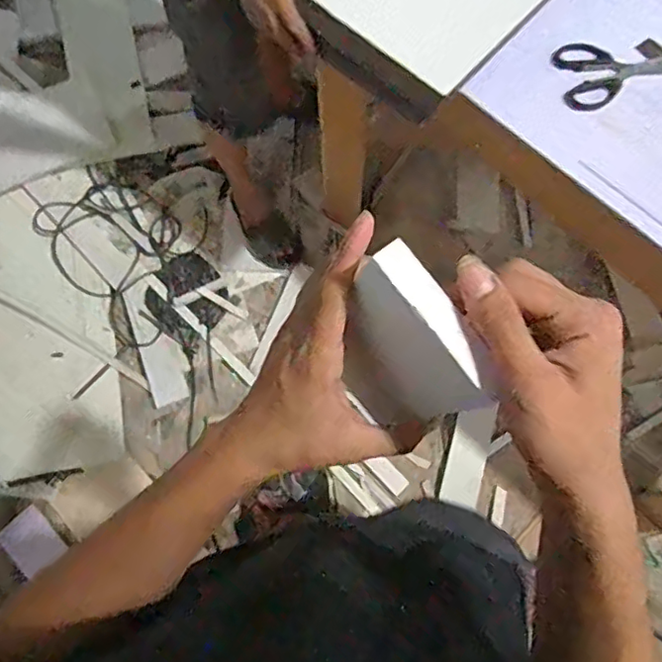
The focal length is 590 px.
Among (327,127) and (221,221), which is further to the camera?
(221,221)

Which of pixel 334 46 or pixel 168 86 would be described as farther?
pixel 168 86

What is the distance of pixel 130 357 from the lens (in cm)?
149.6

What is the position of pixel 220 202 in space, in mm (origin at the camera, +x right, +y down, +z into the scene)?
(-296, -345, 1559)

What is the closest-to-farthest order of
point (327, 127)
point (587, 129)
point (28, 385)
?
1. point (587, 129)
2. point (327, 127)
3. point (28, 385)

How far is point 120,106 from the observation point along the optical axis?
62.29 inches

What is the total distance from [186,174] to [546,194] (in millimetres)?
940

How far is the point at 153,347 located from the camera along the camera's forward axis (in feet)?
4.91

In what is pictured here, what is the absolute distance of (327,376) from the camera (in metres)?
0.33

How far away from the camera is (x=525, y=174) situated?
58.72 inches

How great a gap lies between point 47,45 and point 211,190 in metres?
0.62

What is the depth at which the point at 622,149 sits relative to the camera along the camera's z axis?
29.34 inches

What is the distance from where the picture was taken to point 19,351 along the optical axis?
1.50m

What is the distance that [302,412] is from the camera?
1.099ft

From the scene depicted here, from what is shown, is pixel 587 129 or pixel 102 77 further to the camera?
pixel 102 77

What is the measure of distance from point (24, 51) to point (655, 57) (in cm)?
157.4

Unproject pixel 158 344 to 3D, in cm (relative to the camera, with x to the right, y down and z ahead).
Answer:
(-43.6, 3.4, 149.5)

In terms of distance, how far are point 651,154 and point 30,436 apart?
4.752 ft

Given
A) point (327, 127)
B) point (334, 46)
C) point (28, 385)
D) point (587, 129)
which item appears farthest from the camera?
point (28, 385)

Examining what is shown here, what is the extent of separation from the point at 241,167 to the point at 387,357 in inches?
49.98

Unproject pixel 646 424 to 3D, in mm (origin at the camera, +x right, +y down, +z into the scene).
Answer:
(769, 226, 1429)

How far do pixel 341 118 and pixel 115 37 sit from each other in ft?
2.69

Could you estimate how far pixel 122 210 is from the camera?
5.070ft
